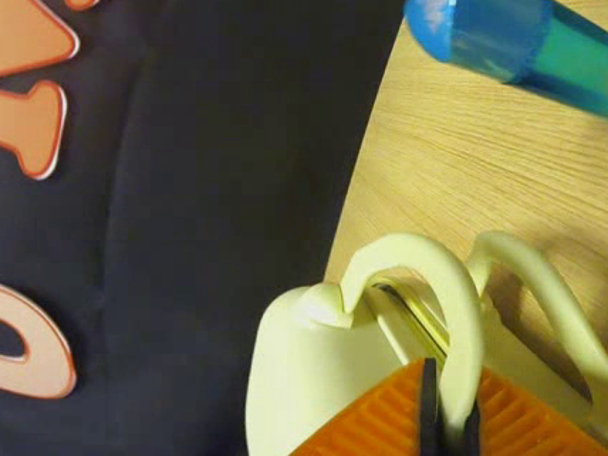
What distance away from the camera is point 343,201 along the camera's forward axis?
689 millimetres

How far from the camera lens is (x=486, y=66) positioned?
0.377 feet

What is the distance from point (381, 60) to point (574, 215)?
0.47 m

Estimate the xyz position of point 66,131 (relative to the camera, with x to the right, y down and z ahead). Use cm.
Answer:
(-32.9, -12.6, 54.0)

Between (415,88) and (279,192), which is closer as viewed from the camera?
(415,88)

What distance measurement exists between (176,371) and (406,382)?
0.69 metres

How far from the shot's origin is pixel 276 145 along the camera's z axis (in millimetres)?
628

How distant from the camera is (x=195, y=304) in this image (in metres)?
0.69

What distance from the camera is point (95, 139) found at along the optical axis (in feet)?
1.83

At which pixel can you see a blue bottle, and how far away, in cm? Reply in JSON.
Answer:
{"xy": [553, 53], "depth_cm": 11.0}

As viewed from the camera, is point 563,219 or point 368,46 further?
point 368,46

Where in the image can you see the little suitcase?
[311, 360]

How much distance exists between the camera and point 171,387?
0.73 m

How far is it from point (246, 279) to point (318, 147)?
0.25m

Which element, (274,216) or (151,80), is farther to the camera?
(274,216)

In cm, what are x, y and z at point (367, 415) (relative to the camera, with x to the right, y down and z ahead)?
(1.3, 5.7, 11.1)

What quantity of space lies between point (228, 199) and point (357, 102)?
0.799 feet

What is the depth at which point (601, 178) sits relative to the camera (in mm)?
218

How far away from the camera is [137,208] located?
0.61 meters
